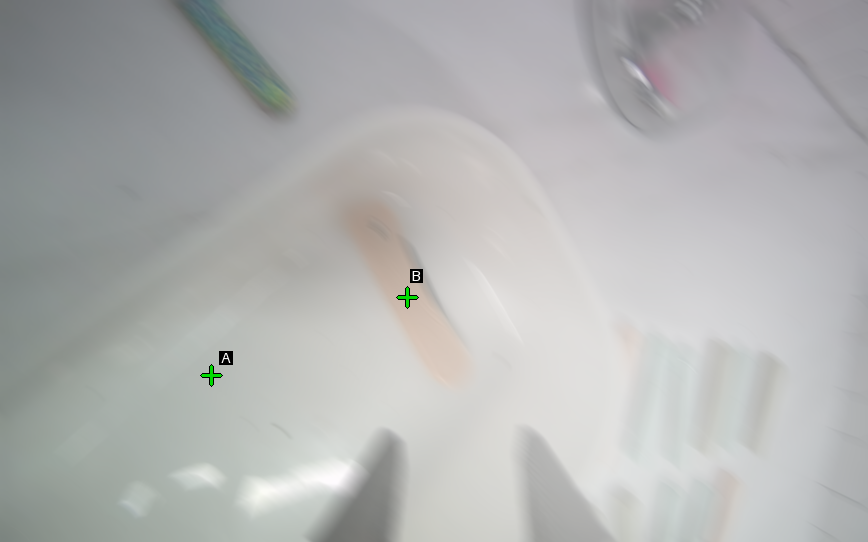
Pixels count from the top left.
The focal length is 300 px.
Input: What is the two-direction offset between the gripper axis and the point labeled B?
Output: left by 20 millimetres / up by 8 millimetres
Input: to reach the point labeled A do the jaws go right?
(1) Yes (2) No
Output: (2) No
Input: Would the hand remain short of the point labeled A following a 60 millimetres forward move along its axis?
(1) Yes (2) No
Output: (2) No
